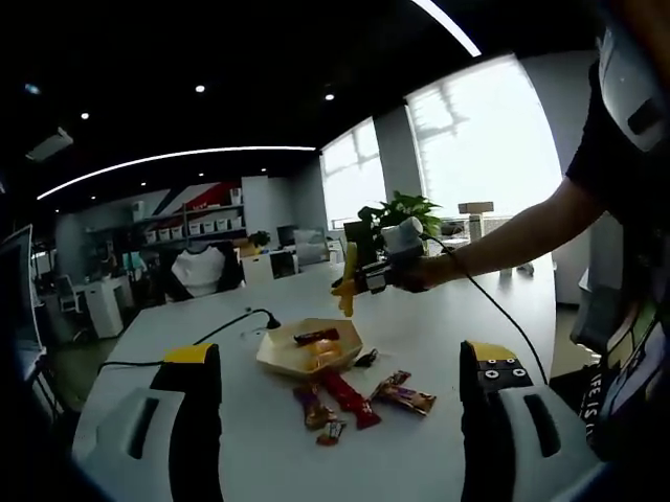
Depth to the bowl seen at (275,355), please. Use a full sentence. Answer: The range from the camera to the bowl seen at (275,355) is 39.5 centimeters.
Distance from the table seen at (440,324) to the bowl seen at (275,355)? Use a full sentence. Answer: In the real scene, the bowl seen at (275,355) and the table seen at (440,324) are separated by 36.0 centimeters, point to point.
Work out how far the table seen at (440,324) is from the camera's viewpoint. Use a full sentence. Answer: The distance from the camera to the table seen at (440,324) is 43.9 centimeters.
